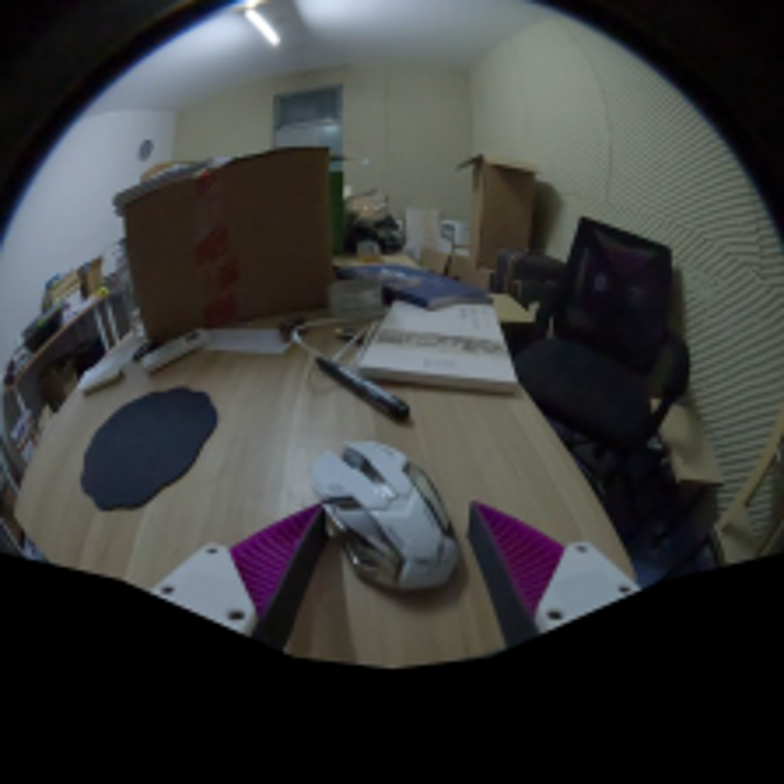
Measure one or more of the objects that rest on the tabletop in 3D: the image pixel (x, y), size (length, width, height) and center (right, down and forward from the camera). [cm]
1. white computer mouse: [386, 512]; [8.9, 6.3, 5.3]; [-0.4, 7.9, 16.9] cm

